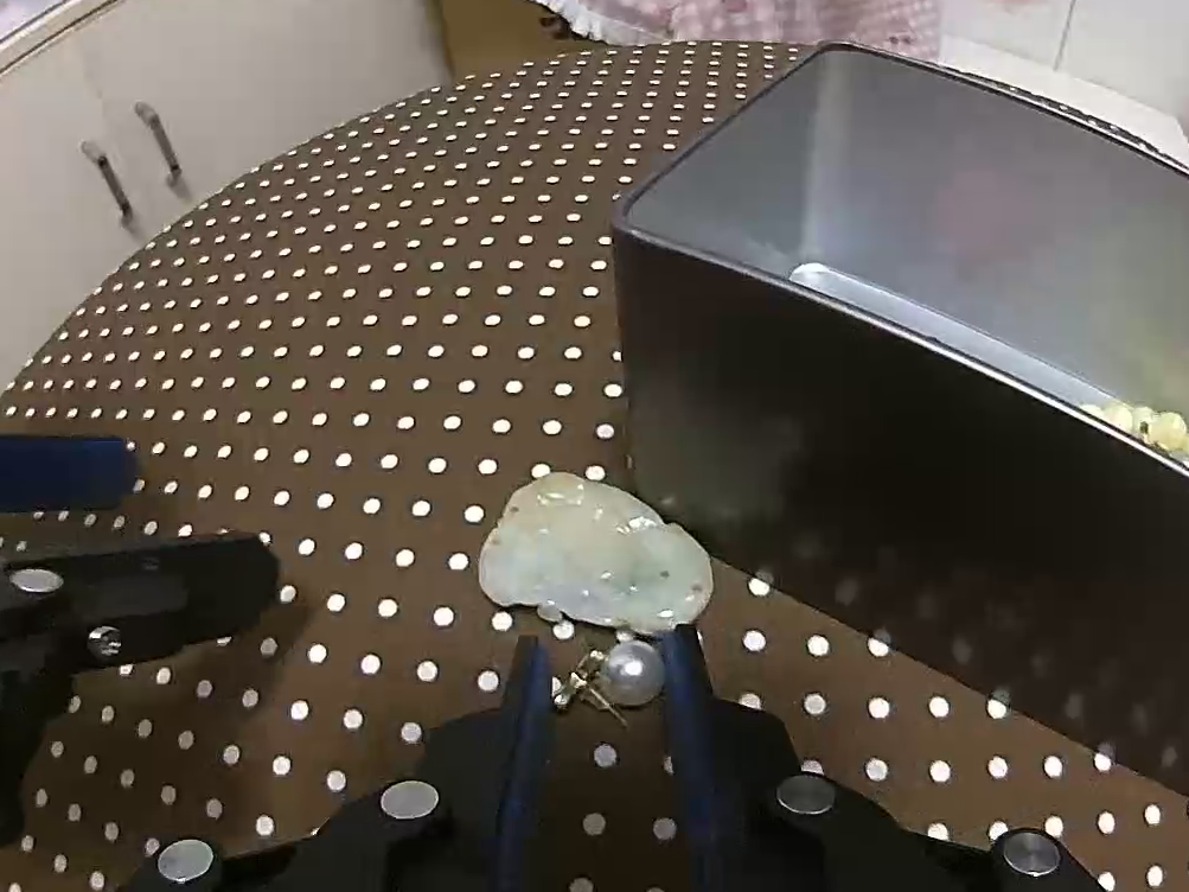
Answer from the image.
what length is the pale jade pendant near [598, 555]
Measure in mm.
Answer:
It comes to about 43 mm.
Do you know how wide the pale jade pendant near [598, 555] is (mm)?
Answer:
About 27 mm, judging by the image.
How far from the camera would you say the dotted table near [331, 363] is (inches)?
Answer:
The depth is 7.2 in.
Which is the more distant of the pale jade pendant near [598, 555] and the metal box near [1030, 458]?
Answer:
The pale jade pendant is further away.
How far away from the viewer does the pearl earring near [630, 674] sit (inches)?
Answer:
The pearl earring near [630, 674] sits about 4.8 in away.
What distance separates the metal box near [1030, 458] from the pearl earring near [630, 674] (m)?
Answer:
Around 0.072 m, point to point.
